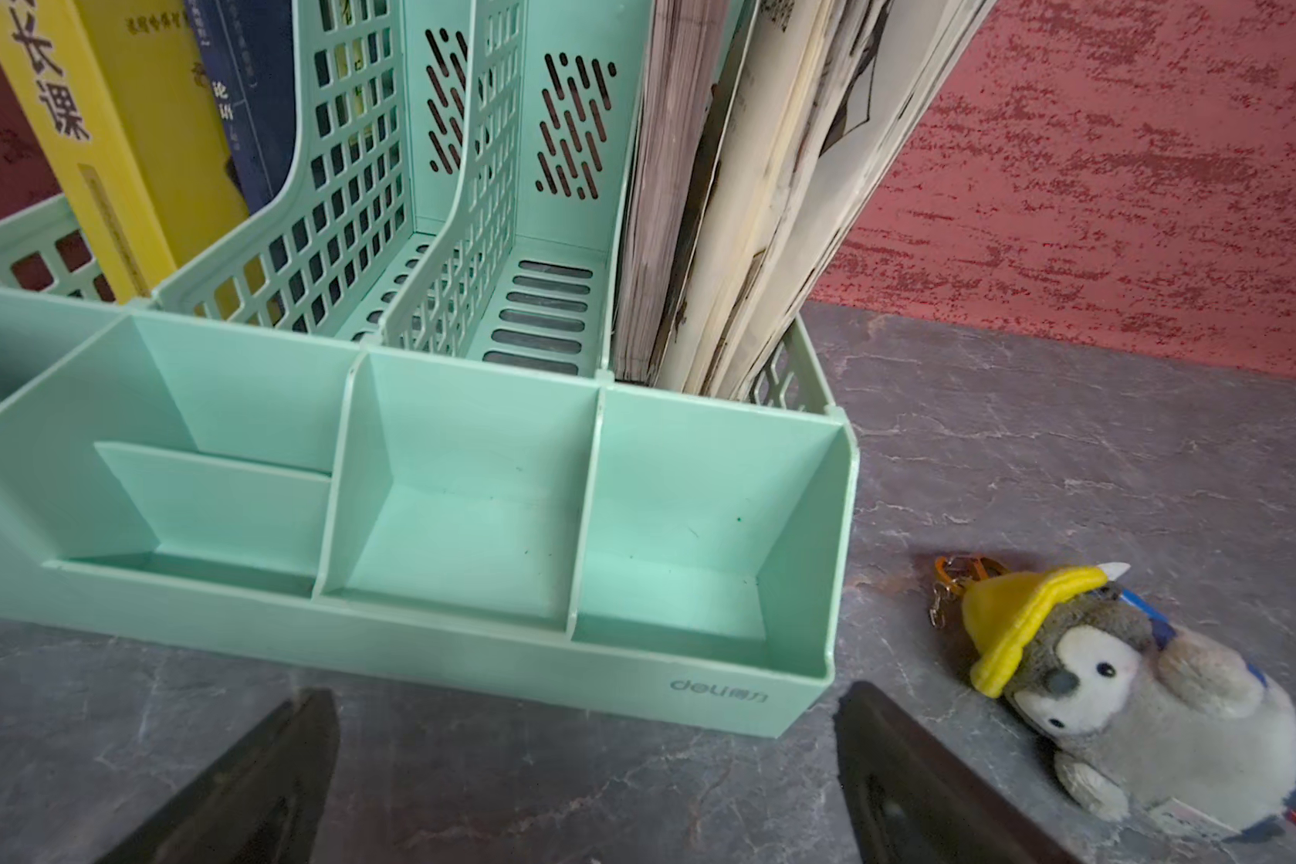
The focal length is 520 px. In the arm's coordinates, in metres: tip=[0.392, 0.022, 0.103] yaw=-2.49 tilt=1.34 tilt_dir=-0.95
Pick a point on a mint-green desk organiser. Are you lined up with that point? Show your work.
Mint-green desk organiser: at (408, 659)
Going straight down, the gripper lands at: (545, 852)
Gap right in the picture ≈ -0.050 m
Gap up in the picture ≈ 0.045 m
Picture right, in the arm's axes = (cos(yaw), sin(yaw)) = (cos(-2.49), sin(-2.49)) = (-0.795, -0.606)
Picture up, in the arm's axes = (-sin(yaw), cos(yaw)) = (0.606, -0.795)
Move = gap right · picture right + gap up · picture up = -0.050 · (-0.795, -0.606) + 0.045 · (0.606, -0.795) = (0.067, -0.005) m
Target = tip + move = (0.392, 0.022) + (0.067, -0.005) = (0.459, 0.017) m
Distance to move = √(0.067² + (-0.005)²) = 0.067 m
Lined up (within 0.02 m)? 0.067 ≥ 0.02, so no
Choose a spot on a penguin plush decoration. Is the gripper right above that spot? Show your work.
Penguin plush decoration: at (1130, 694)
Going straight down, the gripper lands at: (545, 852)
Gap right in the picture ≈ 0.182 m
Gap up in the picture ≈ 0.032 m
Picture right, in the arm's axes = (cos(yaw), sin(yaw)) = (cos(-2.49), sin(-2.49)) = (-0.795, -0.606)
Picture up, in the arm's axes = (-sin(yaw), cos(yaw)) = (0.606, -0.795)
Move = gap right · picture right + gap up · picture up = 0.182 · (-0.795, -0.606) + 0.032 · (0.606, -0.795) = (-0.125, -0.136) m
Target = tip + move = (0.392, 0.022) + (-0.125, -0.136) = (0.267, -0.114) m
Distance to move = √((-0.125)² + (-0.136)²) = 0.185 m
Lined up (within 0.02 m)? 0.185 ≥ 0.02, so no
